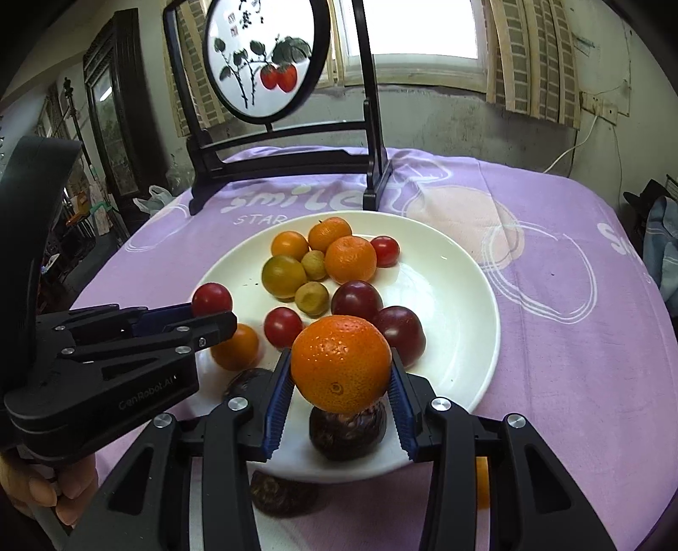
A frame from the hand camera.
**Question:** depth check: the smooth orange located at (x=340, y=354) vs the plate, which is farther
**Answer:** the plate

**Question:** Which is farther out, the red tomato located at (x=210, y=297) or the dark brown fruit located at (x=340, y=437)?
**Answer:** the red tomato

**Question:** How wide is the smooth orange located at (x=340, y=354) where the fingers would close on it?
**Answer:** approximately 0.039 metres

**Question:** Find the distance between the plate located at (x=436, y=280) and the red tomato located at (x=210, y=297).
**Answer:** approximately 0.182 metres

